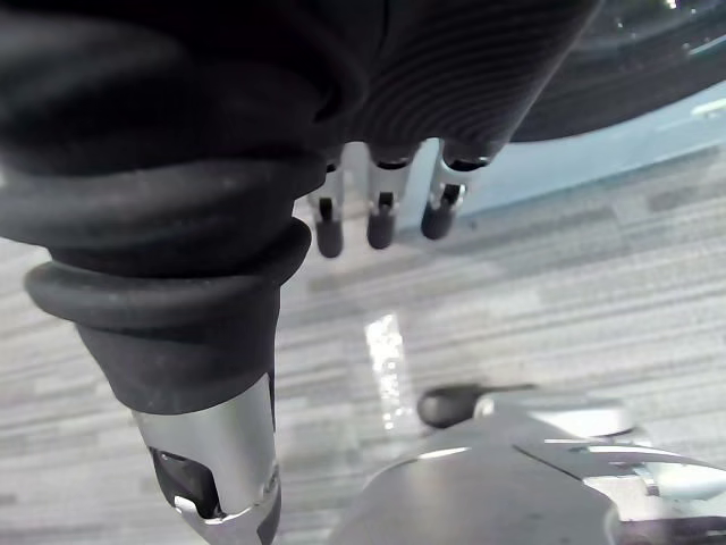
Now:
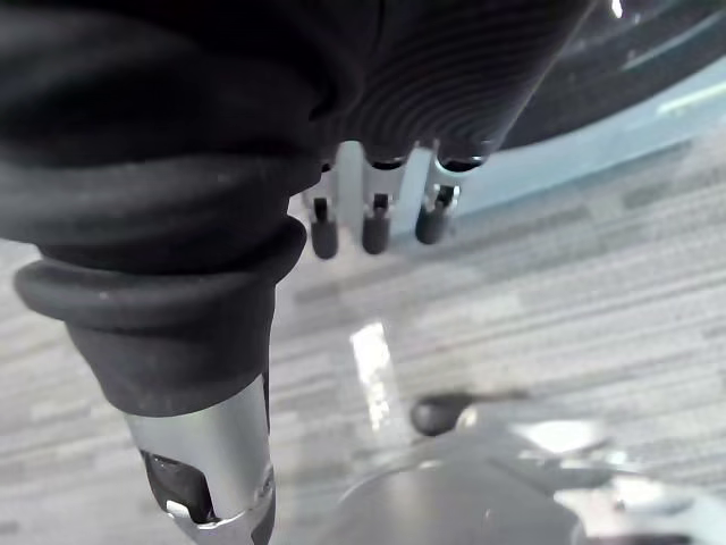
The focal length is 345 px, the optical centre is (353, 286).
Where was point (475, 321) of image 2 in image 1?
[493, 316]
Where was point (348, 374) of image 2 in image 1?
[361, 362]
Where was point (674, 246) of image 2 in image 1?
[698, 251]
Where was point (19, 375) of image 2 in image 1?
[26, 348]
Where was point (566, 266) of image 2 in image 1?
[589, 264]
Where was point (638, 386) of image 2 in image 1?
[656, 389]
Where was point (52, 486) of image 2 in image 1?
[53, 461]
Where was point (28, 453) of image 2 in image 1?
[30, 427]
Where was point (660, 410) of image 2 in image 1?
[677, 414]
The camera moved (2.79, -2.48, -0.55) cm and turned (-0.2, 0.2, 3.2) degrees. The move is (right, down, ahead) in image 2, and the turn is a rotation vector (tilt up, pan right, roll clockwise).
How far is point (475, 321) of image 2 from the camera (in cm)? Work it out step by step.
Match in image 1: (493, 316)
Lens distortion: small
Corrected for the turn = (493, 316) rotated by (0.2, -0.2, -3.2) degrees = (493, 307)
Disparity in x = 493 - 475 = 18 px
Pixels from centre = 493 - 353 = 140 px
Depth = (focal length × move right - pixels from centre × move ahead) / disparity = (345 × 2.79 - 140 × (-0.55)) / 18 = (962.55 - (-77)) / 18 = 1039.55 / 18 = 57.8 cm
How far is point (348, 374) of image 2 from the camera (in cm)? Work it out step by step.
Match in image 1: (361, 362)
Lens distortion: small
Corrected for the turn = (361, 362) rotated by (0.2, -0.2, -3.2) degrees = (364, 360)
Disparity in x = 364 - 348 = 16 px
Pixels from centre = 364 - 353 = 11 px
Depth = (focal length × move right - pixels from centre × move ahead) / disparity = (345 × 2.79 - 11 × (-0.55)) / 16 = (962.55 - (-6.05)) / 16 = 968.6 / 16 = 60.5 cm
